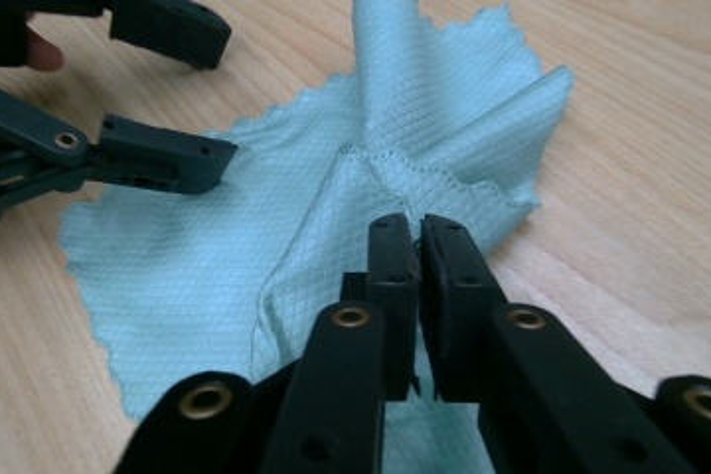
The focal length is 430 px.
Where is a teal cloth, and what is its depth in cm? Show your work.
Pixel: (206, 267)
Endpoints: (89, 311), (538, 61)
Apparent size = sqrt((538 - 89)^2 + (311 - 61)^2) = 514 px
Real size: about 18.6 cm
Distance from the camera = focal length * real size / apparent size = 430 * 18.6 / 514 = 15.6 cm
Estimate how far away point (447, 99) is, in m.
0.149
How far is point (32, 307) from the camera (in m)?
0.147
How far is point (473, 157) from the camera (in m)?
0.113
